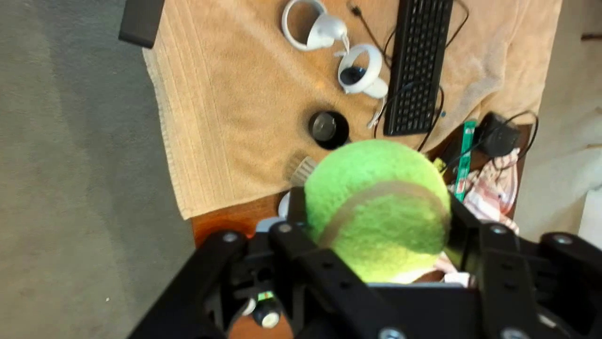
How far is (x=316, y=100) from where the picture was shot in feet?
2.349

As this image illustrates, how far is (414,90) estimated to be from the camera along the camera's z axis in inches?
30.99

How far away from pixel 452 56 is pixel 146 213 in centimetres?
131.5

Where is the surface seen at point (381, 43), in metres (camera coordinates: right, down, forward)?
(0.167, -0.272, 0.737)

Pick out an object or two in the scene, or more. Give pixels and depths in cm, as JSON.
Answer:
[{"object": "yellow-green ball", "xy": [376, 212], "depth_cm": 13.0}, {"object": "small round cup", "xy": [339, 132], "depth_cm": 75.0}]

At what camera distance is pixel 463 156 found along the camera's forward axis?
930 millimetres

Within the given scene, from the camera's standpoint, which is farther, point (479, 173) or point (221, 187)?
point (479, 173)

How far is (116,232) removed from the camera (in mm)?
1463

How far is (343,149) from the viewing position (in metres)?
0.150

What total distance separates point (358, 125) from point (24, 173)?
123.8 cm

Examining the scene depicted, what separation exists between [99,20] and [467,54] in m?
1.191

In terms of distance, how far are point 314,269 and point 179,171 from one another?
61.3 cm

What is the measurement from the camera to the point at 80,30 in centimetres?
118.9

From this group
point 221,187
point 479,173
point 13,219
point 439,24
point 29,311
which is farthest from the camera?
point 29,311

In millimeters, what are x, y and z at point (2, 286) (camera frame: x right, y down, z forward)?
(-1173, 452, 1345)

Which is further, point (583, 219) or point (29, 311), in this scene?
point (583, 219)

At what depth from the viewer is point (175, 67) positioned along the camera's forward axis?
1.949 feet

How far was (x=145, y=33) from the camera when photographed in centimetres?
39.1
